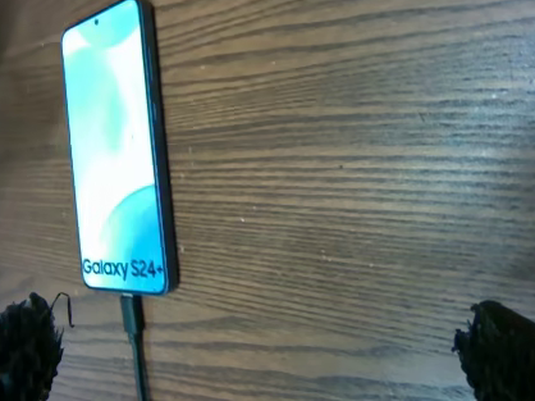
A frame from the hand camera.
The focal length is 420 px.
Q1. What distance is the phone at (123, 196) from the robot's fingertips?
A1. 6.0 inches

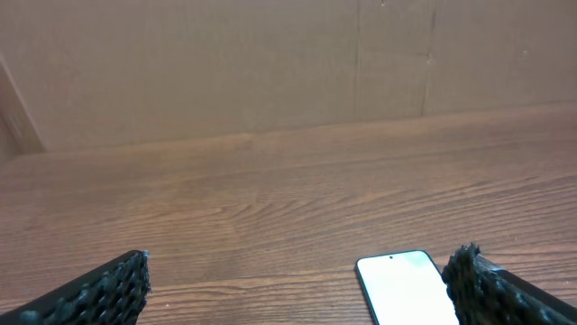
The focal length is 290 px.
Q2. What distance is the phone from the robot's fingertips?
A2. 8.6 inches

